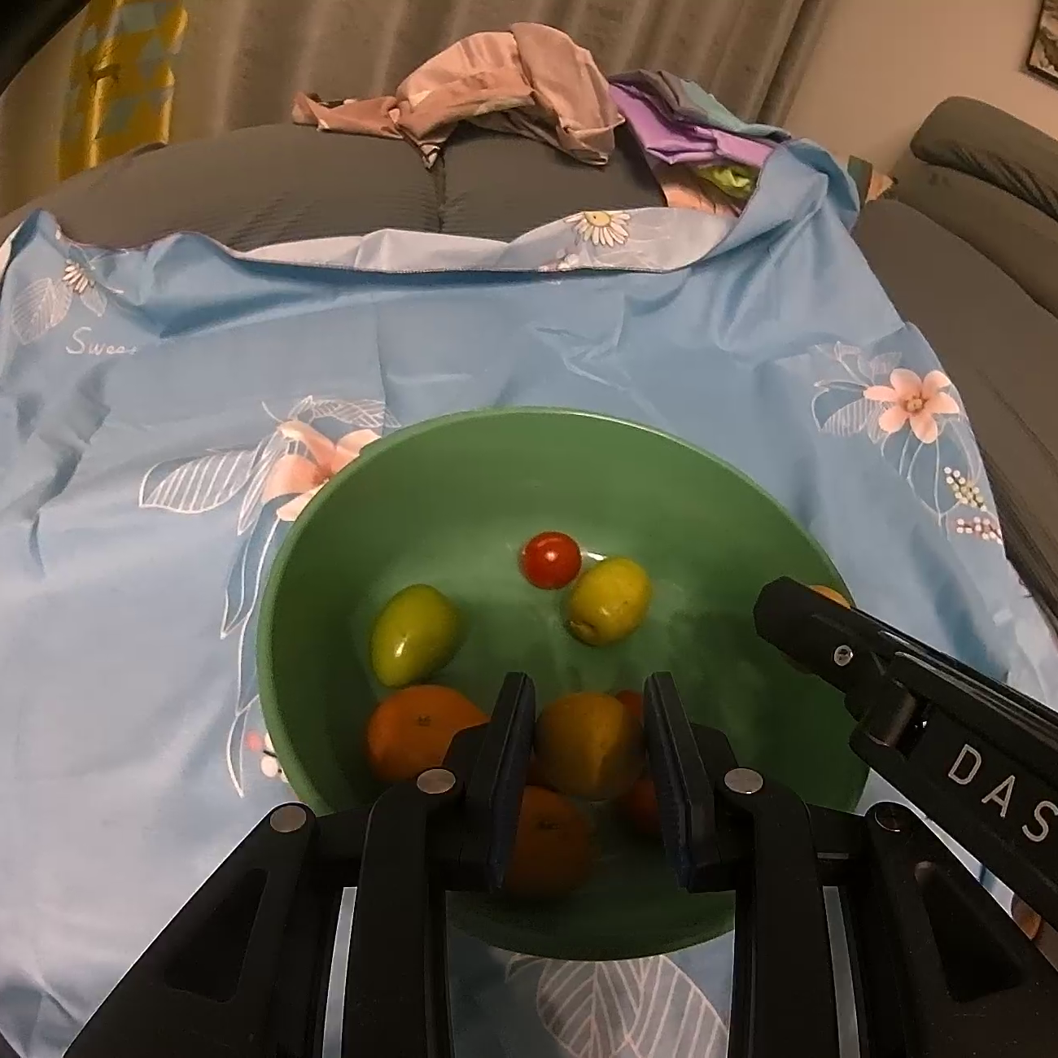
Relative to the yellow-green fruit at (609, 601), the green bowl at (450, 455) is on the left in the image.
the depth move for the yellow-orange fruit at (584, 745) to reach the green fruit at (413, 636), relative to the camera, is farther
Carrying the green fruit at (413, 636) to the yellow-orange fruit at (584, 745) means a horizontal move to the right in the frame.
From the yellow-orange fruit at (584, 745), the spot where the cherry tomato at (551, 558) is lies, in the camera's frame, 0.7 in left, 1.7 in up and 5.0 in forward.
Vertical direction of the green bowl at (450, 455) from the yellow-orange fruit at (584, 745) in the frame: up
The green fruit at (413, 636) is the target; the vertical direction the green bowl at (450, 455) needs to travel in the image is down.
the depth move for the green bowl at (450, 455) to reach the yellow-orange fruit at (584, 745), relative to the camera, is closer
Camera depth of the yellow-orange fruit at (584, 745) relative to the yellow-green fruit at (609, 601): closer.
